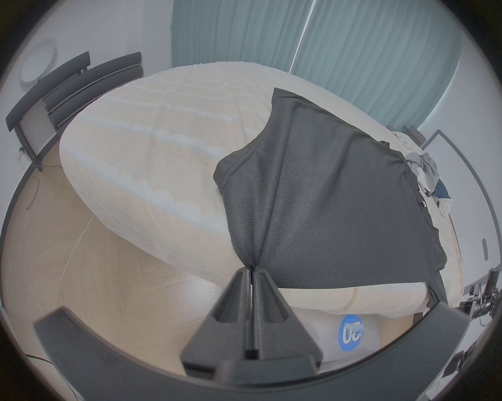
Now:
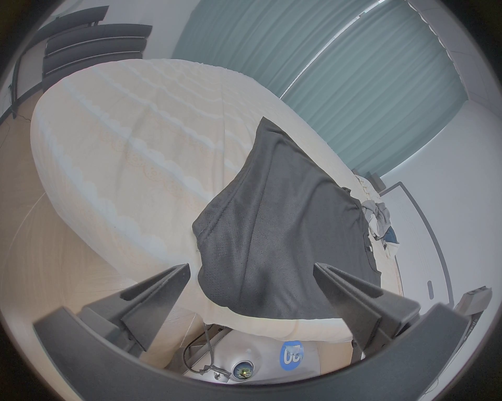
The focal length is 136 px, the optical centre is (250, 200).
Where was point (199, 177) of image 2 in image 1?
[222, 145]
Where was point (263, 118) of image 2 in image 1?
[276, 89]
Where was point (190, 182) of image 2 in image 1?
[214, 151]
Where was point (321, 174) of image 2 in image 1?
[352, 129]
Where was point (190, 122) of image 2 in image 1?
[204, 107]
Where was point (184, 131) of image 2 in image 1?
[200, 115]
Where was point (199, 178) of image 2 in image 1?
[223, 146]
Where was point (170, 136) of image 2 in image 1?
[188, 121]
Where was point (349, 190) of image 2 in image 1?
[388, 143]
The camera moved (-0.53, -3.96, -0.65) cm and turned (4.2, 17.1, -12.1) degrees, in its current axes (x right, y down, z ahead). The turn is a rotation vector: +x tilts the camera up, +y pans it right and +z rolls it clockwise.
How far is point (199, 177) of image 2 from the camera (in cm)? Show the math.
Match in image 1: (222, 145)
Lens distortion: small
With the camera's turn undone = (222, 145) rotated by (-4.2, -17.1, 12.1) degrees = (190, 142)
Shift in y = 142 - 177 = -35 px
Pixels from centre = 142 - 200 = -58 px
Depth = (focal length * move down - pixels from centre * move ahead) / shift = (136 * (-3.96) - (-58) * (-0.65)) / (-35) = (-538.56 - 37.7) / (-35) = -576.26 / (-35) = 16.5 cm
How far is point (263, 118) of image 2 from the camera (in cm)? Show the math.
Match in image 1: (276, 89)
Lens distortion: too large to triangulate
Estimated depth: about 38.5 cm
